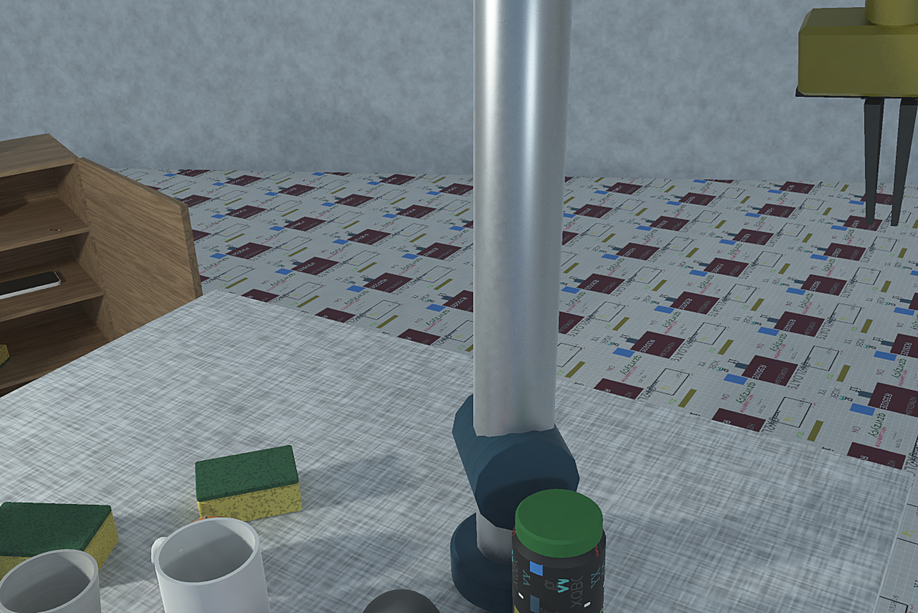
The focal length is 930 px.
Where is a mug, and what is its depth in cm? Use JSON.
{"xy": [209, 561], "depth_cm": 72.3}
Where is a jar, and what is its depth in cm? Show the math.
Location: (558, 554)
Opposite edges: (512, 550), (605, 550)
Span in the image = 605 - 512 = 93 px
Real span ≈ 6.4 cm
Distance = focal length * real span / span in the image = 930 * 6.4 / 93 = 64.0 cm
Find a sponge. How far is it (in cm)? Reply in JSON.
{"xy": [54, 531], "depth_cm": 80.6}
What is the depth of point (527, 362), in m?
0.674
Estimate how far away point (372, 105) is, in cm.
392.8
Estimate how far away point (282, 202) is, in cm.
374.3
